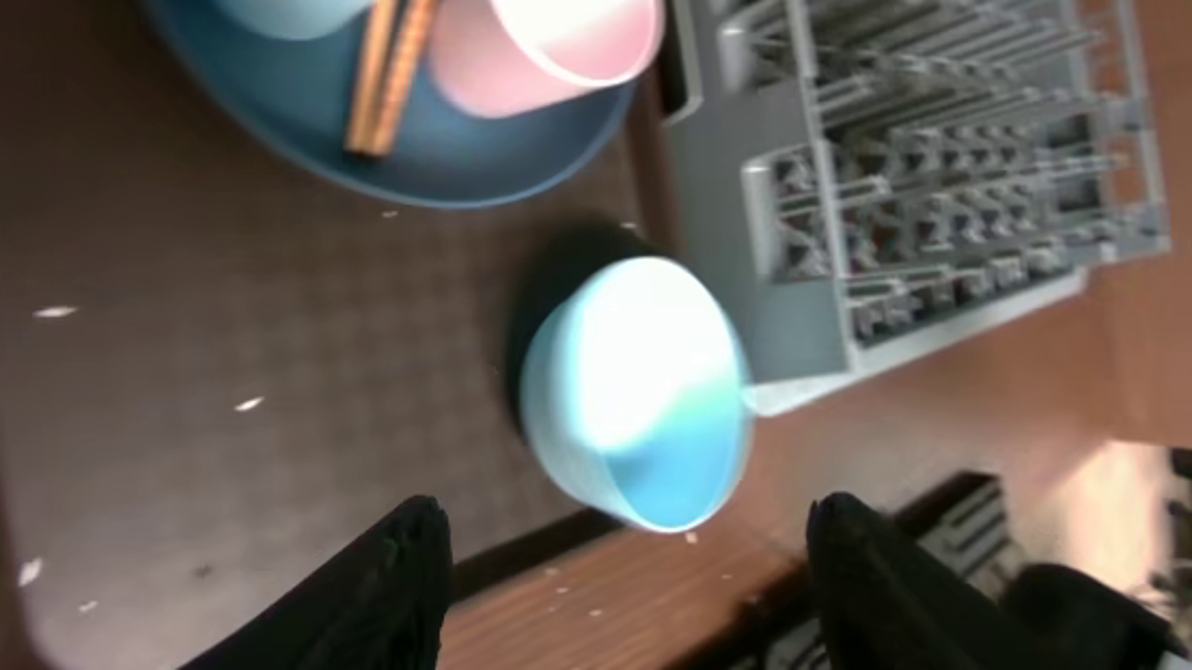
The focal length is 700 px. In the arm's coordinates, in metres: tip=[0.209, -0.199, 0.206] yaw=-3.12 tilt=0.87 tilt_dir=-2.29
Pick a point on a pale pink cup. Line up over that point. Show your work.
Pale pink cup: at (548, 24)
Going straight down, the gripper lands at: (262, 432)
Offset right in the image ≈ 0.088 m
Offset up in the image ≈ 0.171 m
Image right, in the arm's axes = (cos(yaw), sin(yaw)) = (cos(-3.12), sin(-3.12)) = (-1.000, -0.022)
Image up, in the arm's axes = (-sin(yaw), cos(yaw)) = (0.022, -1.000)
Move = offset right × image right + offset up × image up = 0.088 × (-1.000, -0.022) + 0.171 × (0.022, -1.000) = (-0.084, -0.173) m
Target = tip + move = (0.209, -0.199) + (-0.084, -0.173) = (0.125, -0.372) m
Length of the move = √((-0.084)² + (-0.173)²) = 0.192 m
Lined up to begin with (within 0.02 m)? 0.192 ≥ 0.02, so no
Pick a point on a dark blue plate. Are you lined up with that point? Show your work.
Dark blue plate: at (468, 162)
Going straight down, the gripper lands at: (262, 432)
Offset right in the image ≈ 0.069 m
Offset up in the image ≈ 0.114 m
Image right, in the arm's axes = (cos(yaw), sin(yaw)) = (cos(-3.12), sin(-3.12)) = (-1.000, -0.022)
Image up, in the arm's axes = (-sin(yaw), cos(yaw)) = (0.022, -1.000)
Move = offset right × image right + offset up × image up = 0.069 × (-1.000, -0.022) + 0.114 × (0.022, -1.000) = (-0.066, -0.116) m
Target = tip + move = (0.209, -0.199) + (-0.066, -0.116) = (0.143, -0.315) m
Length of the move = √((-0.066)² + (-0.116)²) = 0.133 m
Lined up (within 0.02 m)? 0.133 ≥ 0.02, so no
